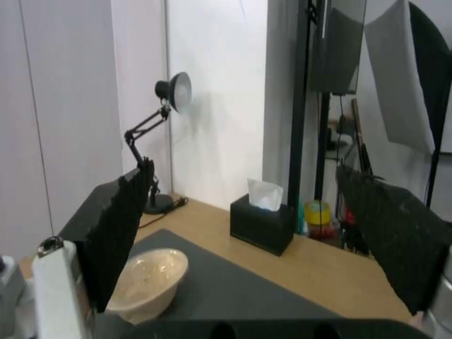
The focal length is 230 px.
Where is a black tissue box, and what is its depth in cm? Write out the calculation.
Position in the image: (266, 229)
Edges: (230, 208), (293, 235)
Apparent size = √((293 - 230)² + (235 - 208)²) = 69 px
Actual size ≈ 22.9 cm
Distance from the camera = focal length × actual size / apparent size = 230 × 22.9 / 69 = 76.3 cm
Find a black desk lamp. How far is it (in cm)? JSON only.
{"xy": [174, 92], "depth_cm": 85.9}
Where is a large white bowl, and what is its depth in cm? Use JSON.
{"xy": [151, 276], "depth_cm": 58.8}
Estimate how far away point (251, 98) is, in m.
0.89
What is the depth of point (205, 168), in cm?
108.4
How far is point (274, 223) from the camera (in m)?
0.73
